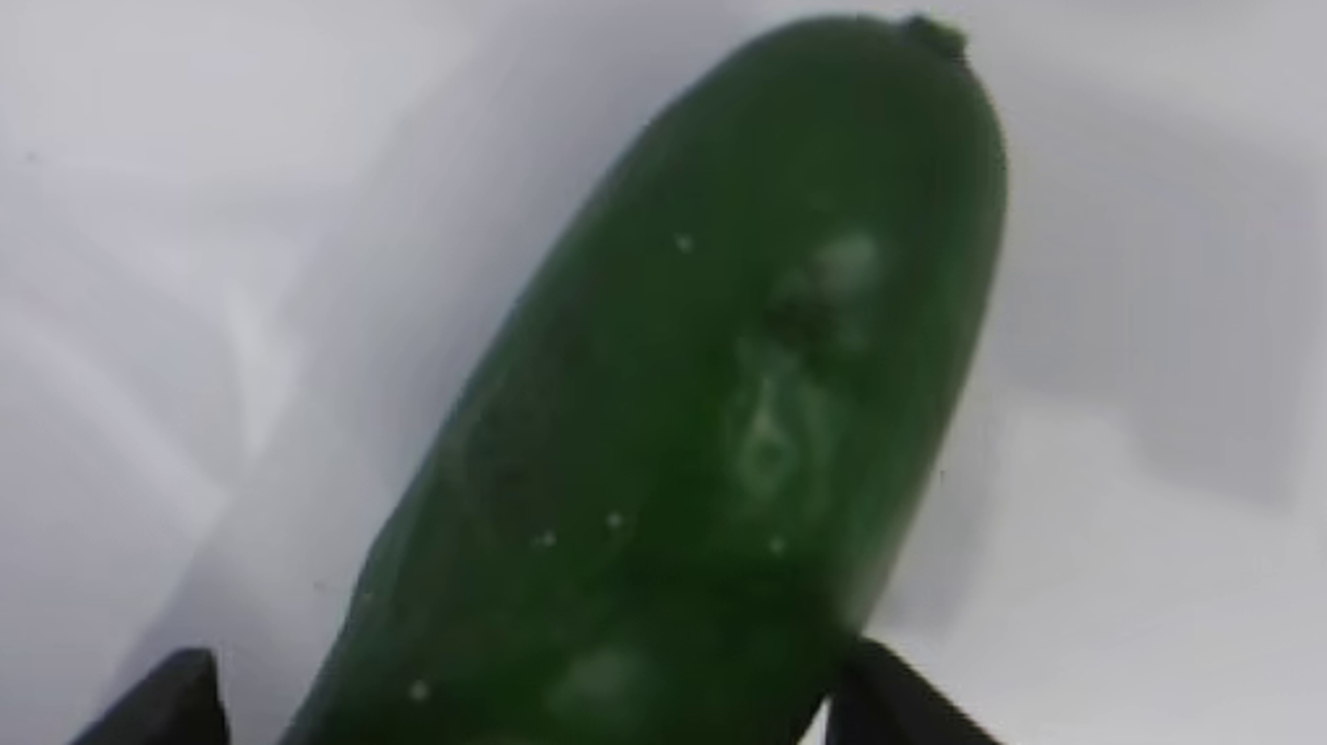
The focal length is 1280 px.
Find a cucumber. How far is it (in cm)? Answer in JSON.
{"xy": [654, 594], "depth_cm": 9.3}
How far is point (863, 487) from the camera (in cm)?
9.3
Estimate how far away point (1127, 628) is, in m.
0.119
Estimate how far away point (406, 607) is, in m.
0.102
